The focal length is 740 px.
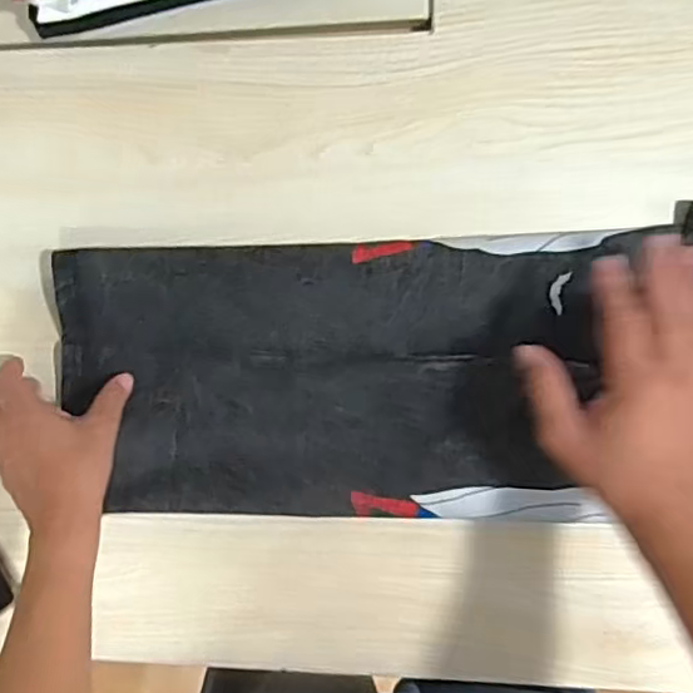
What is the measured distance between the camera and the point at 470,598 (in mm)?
623

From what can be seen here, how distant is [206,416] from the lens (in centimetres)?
60.3

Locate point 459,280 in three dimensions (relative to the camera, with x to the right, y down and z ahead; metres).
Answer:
(0.083, -0.051, 0.598)

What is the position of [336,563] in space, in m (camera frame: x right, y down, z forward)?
(-0.012, 0.183, 0.621)

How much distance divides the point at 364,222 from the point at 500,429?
0.645 feet

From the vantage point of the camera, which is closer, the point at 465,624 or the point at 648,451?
the point at 648,451

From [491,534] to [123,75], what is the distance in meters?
0.484

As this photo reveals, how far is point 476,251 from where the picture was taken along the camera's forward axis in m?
0.596

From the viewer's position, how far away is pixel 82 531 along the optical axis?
47.5 cm

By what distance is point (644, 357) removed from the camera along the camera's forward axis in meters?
0.494

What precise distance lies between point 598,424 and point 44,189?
468 millimetres

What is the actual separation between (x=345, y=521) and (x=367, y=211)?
257 mm

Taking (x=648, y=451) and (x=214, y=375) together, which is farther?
(x=214, y=375)

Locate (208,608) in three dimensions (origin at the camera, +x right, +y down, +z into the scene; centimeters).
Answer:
(-12.0, 22.5, 61.5)

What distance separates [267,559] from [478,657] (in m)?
0.188

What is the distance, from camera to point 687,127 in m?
0.616

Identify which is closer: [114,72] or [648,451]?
[648,451]

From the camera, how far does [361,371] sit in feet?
1.971

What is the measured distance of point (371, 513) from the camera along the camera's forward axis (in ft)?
1.945

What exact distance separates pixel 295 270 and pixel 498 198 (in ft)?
0.547

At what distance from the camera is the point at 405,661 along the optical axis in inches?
24.40
